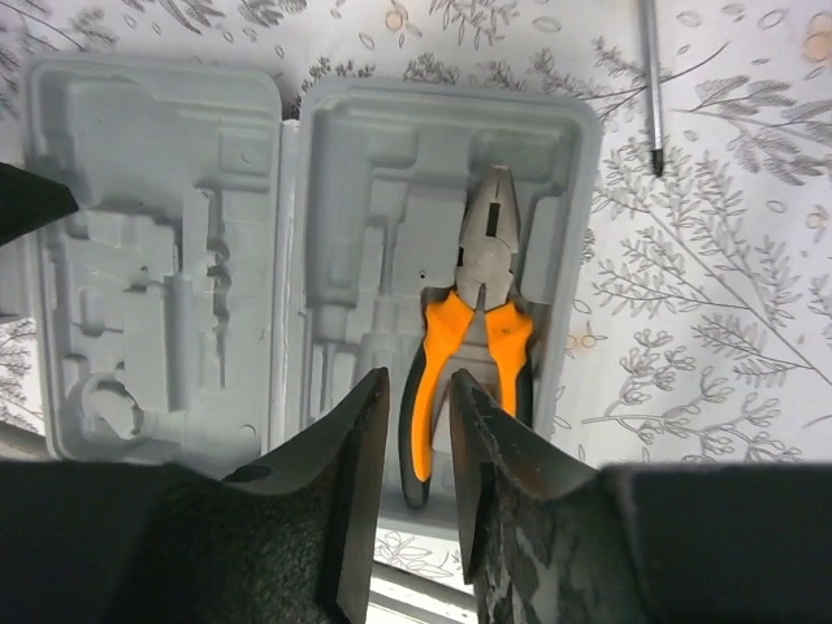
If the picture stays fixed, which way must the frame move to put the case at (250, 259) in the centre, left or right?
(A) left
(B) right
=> (A)
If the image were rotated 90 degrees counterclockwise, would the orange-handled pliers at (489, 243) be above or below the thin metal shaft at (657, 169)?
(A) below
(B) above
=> (A)
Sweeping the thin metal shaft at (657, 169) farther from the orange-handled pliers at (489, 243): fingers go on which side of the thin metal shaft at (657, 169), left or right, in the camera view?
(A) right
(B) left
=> (B)
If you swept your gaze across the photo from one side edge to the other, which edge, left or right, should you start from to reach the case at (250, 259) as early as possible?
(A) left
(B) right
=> (A)
